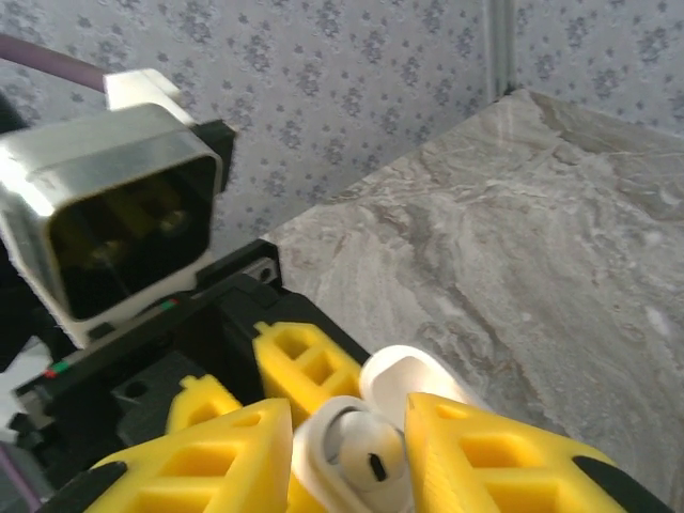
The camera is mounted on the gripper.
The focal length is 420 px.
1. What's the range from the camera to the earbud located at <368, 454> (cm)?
9.5 centimetres
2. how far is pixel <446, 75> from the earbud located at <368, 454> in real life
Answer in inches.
30.2 inches
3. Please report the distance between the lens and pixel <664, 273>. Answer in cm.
42.2 centimetres
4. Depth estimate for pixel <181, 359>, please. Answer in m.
0.123 metres
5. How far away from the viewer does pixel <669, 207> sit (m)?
0.475 metres
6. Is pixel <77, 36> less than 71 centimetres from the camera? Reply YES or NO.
YES
